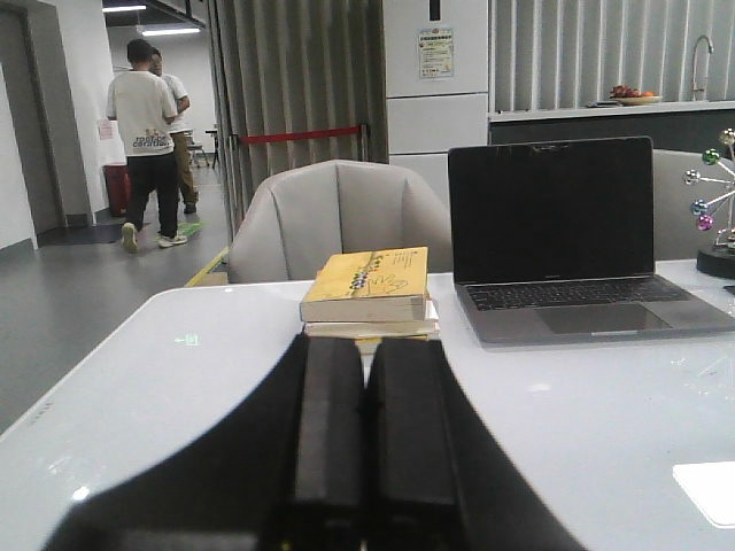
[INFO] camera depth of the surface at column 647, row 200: 0.839 metres
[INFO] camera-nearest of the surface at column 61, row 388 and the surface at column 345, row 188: The surface at column 61, row 388
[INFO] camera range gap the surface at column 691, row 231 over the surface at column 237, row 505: 1.000 metres
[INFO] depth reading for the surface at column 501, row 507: 0.069 metres
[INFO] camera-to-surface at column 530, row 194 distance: 0.834 metres
